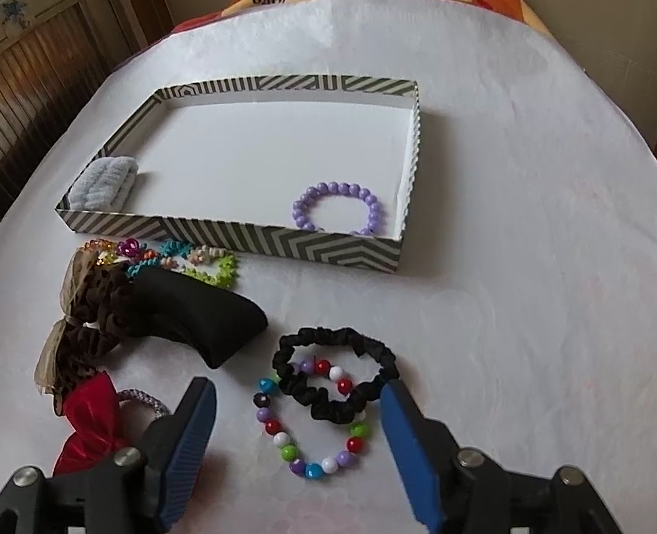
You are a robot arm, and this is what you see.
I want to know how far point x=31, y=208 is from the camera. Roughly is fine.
35 centimeters.

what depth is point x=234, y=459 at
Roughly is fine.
The camera is 18 centimeters from point x=234, y=459.

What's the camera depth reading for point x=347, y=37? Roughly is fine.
Looks like 41 centimeters.

